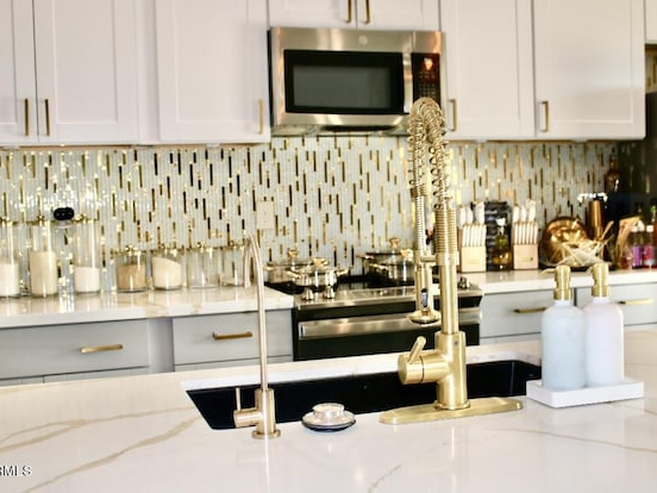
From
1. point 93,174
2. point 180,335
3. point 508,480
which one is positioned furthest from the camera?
point 93,174

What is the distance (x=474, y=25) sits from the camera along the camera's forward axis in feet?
11.2

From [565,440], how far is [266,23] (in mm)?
2407

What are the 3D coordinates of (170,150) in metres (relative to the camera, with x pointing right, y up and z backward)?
(-0.67, 0.41, -3.41)

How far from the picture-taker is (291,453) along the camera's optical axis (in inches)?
44.1

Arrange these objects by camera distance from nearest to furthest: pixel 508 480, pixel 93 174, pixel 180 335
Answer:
1. pixel 508 480
2. pixel 180 335
3. pixel 93 174

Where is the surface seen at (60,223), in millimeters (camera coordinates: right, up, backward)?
(-1097, 95, -3260)

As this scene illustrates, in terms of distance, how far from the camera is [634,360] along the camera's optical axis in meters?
1.67

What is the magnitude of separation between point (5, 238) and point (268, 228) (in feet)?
3.57

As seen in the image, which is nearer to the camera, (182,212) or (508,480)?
(508,480)

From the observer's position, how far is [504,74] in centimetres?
346

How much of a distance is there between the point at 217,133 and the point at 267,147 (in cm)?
44

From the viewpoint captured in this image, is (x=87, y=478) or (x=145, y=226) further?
(x=145, y=226)

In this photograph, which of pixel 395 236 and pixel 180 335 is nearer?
pixel 180 335

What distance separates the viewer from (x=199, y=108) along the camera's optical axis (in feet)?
10.2

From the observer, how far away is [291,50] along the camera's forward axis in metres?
3.14

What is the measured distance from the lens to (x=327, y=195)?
3631 millimetres

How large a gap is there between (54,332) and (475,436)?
1879mm

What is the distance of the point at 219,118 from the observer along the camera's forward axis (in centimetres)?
314

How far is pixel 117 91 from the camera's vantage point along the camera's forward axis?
3.04 metres

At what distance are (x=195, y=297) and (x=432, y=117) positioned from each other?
6.05ft

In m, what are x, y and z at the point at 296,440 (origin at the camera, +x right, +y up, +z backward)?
(-0.05, -0.29, -1.19)

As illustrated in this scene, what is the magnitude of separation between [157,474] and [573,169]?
133 inches
